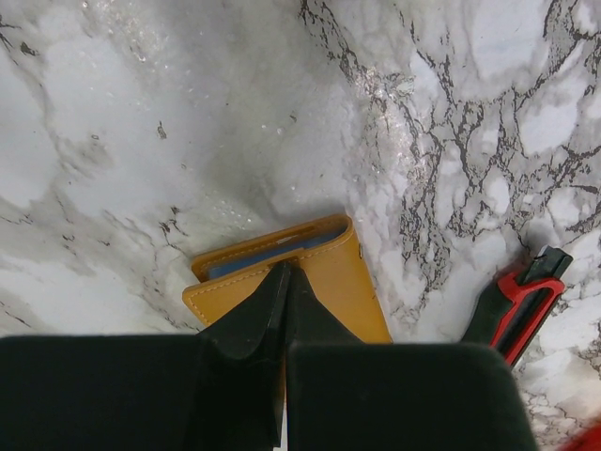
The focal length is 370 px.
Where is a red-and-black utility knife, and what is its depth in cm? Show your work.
Position in the image: (514, 305)
Edge pixels: (492, 283), (545, 318)
Apparent size = sqrt((545 - 492)^2 + (318 - 283)^2) = 64 px
Real size ≈ 3.4 cm
Depth = focal length * real size / apparent size = 370 * 3.4 / 64 = 19.7 cm
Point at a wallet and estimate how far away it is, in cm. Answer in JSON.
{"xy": [324, 246], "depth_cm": 14.5}
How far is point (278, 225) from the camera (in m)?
0.154
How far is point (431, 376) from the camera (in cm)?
3.1
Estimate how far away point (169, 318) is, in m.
0.186
